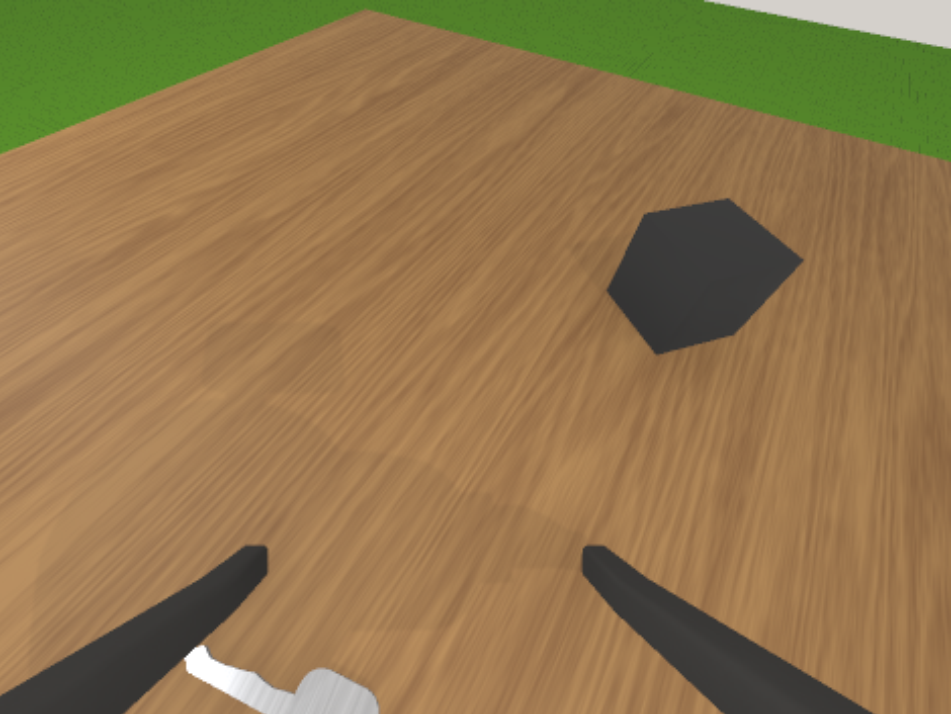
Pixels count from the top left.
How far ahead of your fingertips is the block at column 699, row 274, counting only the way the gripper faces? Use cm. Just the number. 2.5
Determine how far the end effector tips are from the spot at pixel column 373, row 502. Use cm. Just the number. 2.9
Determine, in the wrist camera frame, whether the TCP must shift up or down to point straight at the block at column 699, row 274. up
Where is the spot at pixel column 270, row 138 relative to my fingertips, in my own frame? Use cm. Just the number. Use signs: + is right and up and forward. [-10.9, 23.0, 16.1]
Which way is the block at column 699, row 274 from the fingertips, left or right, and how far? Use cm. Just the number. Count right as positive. 10.4
